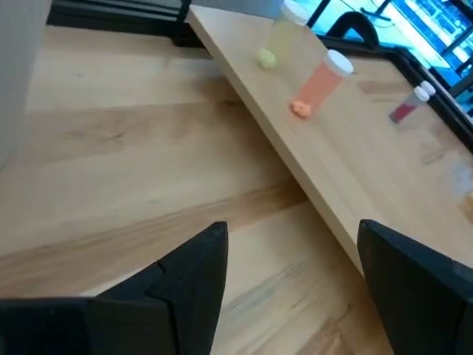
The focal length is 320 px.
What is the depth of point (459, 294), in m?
0.059
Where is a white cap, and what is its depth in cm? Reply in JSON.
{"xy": [336, 61], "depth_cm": 26.2}
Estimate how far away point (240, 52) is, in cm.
31.3
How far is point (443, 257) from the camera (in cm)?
7.7
